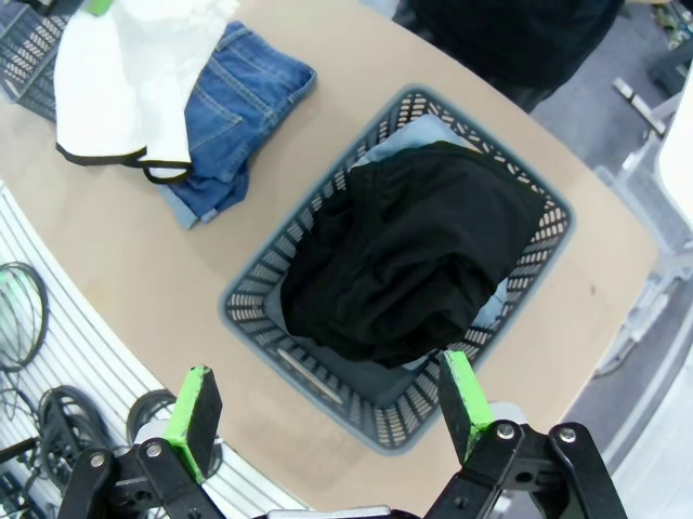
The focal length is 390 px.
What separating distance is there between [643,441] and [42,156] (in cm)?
205.5

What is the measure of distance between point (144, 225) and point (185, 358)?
18.6 cm

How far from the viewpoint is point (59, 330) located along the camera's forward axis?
61.3 centimetres

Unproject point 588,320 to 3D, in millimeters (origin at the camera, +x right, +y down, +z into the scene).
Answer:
(325, 69, 458)

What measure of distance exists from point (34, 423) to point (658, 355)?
83.97 inches

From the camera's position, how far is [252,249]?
47.5cm

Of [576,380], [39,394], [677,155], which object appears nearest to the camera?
[576,380]

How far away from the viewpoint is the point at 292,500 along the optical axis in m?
0.58

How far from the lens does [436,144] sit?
355mm

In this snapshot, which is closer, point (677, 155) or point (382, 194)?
point (382, 194)

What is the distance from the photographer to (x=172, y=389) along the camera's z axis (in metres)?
0.46

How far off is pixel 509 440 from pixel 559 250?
308 millimetres

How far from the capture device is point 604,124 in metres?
1.41

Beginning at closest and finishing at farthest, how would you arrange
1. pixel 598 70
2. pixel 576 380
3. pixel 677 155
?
1. pixel 576 380
2. pixel 677 155
3. pixel 598 70

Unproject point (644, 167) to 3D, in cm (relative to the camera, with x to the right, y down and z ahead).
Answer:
(126.9, -43.7, 129.6)

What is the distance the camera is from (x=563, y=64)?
0.52 m

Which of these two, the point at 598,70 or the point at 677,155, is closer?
the point at 677,155

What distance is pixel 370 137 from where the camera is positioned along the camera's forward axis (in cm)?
37.5

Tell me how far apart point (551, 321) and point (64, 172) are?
2.432ft

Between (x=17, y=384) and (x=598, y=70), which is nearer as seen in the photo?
(x=17, y=384)

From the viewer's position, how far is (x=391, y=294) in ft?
1.05

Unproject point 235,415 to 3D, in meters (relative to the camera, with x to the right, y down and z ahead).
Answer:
(-0.139, 0.183, 0.457)

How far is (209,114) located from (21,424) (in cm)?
76.5
